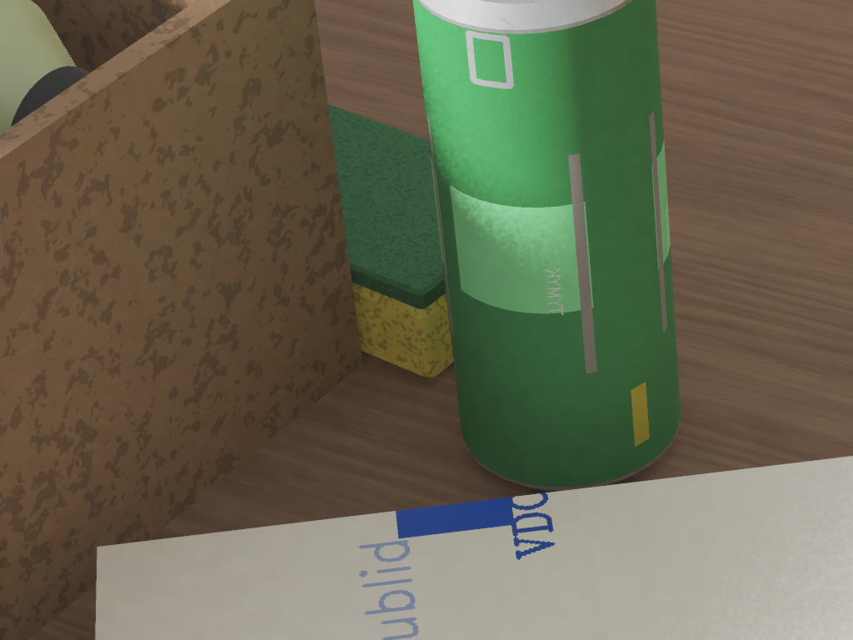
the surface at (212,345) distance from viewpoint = 29 inches
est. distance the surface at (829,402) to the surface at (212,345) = 6 inches
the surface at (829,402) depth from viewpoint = 30 inches
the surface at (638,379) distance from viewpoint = 29 inches
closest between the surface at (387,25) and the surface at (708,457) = the surface at (708,457)
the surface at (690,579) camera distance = 27 inches
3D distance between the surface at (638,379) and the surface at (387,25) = 9 inches
